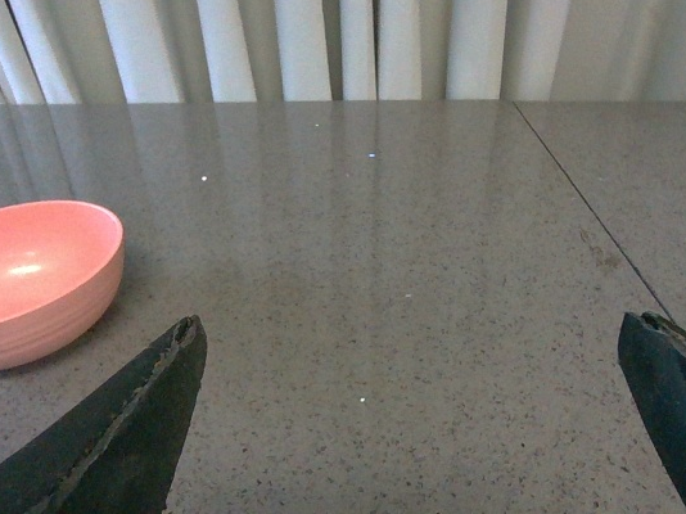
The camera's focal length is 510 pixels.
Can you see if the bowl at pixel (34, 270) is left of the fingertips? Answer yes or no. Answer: Yes
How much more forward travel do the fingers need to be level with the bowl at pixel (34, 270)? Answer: 21.4cm
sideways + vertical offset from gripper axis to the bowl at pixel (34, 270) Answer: Left by 23.6cm and down by 14.7cm
